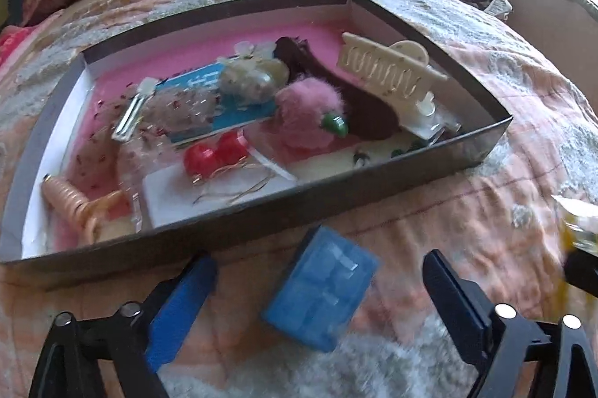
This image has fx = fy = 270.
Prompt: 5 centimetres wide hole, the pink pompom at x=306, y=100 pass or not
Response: Yes

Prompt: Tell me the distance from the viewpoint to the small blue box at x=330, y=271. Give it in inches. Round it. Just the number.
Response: 4

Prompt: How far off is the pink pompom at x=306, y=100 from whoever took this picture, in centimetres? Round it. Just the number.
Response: 13

